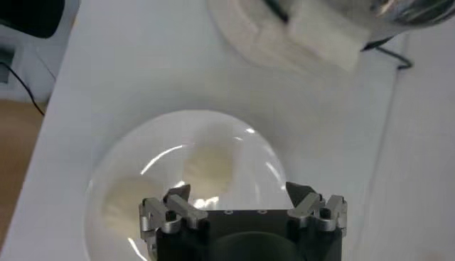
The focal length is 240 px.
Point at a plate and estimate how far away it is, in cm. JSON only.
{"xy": [196, 147], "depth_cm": 36.6}
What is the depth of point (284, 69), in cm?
41.5
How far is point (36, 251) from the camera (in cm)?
31.0
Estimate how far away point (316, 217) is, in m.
0.154
